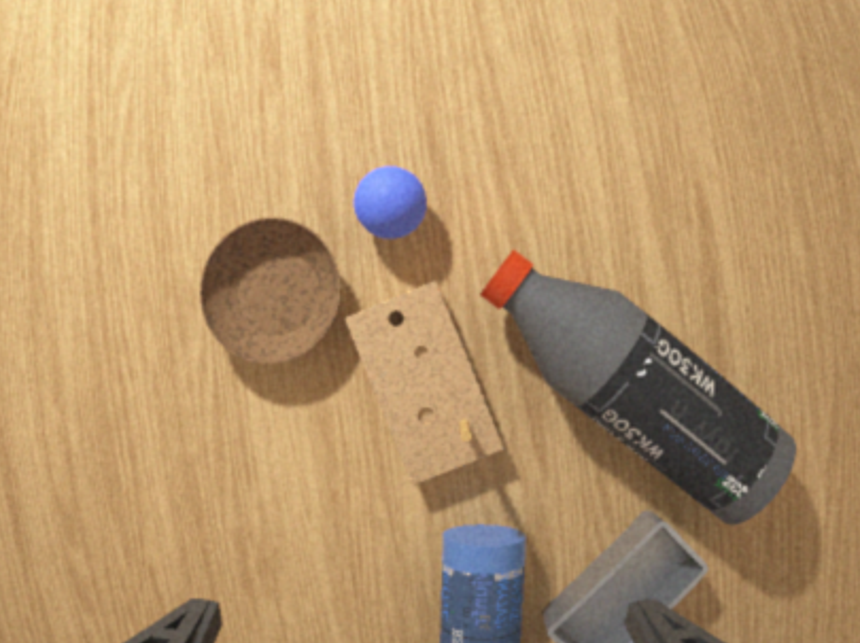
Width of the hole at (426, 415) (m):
0.009
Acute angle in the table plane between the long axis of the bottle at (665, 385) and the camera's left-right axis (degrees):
37
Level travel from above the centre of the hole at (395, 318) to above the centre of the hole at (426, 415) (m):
0.055
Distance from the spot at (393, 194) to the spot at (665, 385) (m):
0.166
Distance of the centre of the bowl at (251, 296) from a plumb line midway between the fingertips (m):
0.131
